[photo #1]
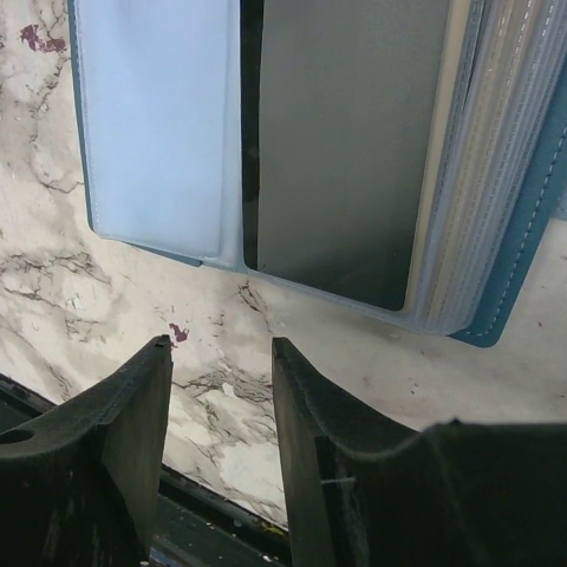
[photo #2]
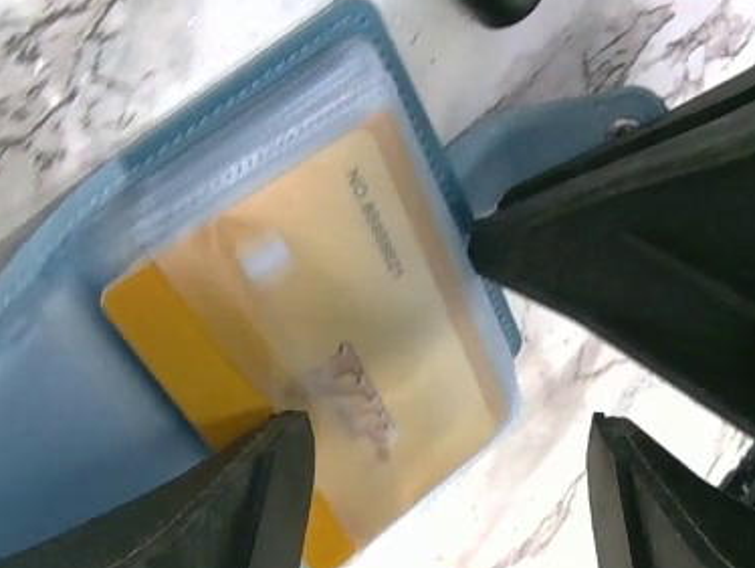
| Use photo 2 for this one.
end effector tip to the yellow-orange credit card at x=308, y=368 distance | 0.030 m |
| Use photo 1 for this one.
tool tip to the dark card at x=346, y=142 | 0.073 m |
